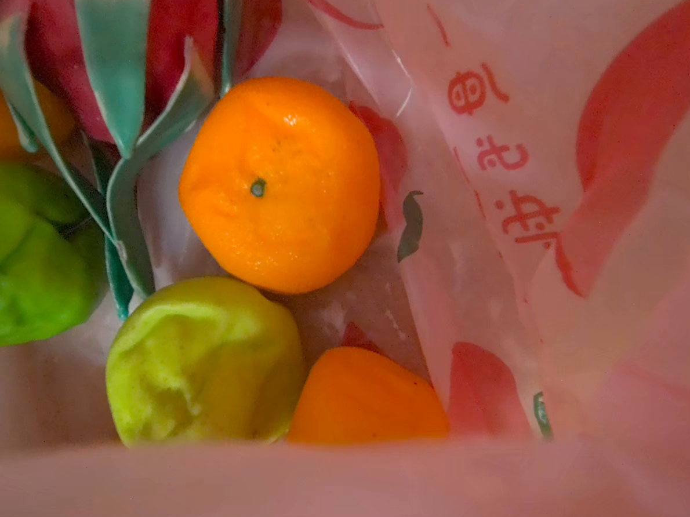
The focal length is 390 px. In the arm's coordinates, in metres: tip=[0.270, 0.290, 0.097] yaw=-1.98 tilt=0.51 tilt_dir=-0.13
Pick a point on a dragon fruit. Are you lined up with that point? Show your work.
Dragon fruit: pixel (109, 11)
Going straight down, the gripper lands at: (352, 419)
Gap right in the image ≈ -0.065 m
Gap up in the image ≈ 0.118 m
Image right, in the arm's axes = (cos(yaw), sin(yaw)) = (cos(-1.98), sin(-1.98)) = (-0.398, -0.917)
Image up, in the arm's axes = (-sin(yaw), cos(yaw)) = (0.917, -0.398)
Move = gap right × image right + gap up × image up = -0.065 × (-0.398, -0.917) + 0.118 × (0.917, -0.398) = (0.134, 0.013) m
New position = tip + move = (0.270, 0.290) + (0.134, 0.013) = (0.404, 0.303) m
Length of the move = √(0.134² + 0.013²) = 0.135 m
Lined up (within 0.02 m)? 0.135 ≥ 0.02, so no
